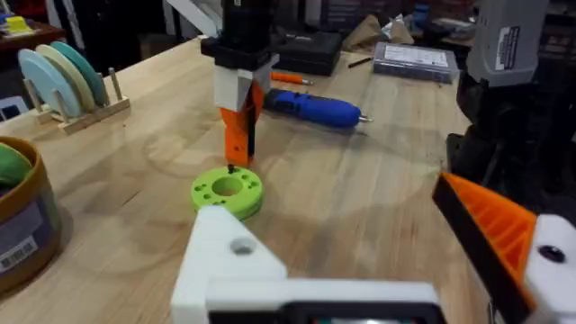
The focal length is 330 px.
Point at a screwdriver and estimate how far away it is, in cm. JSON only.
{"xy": [333, 112], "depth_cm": 55.0}
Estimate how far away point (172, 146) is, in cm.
50.3
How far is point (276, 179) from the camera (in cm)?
45.0
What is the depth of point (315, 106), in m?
0.561
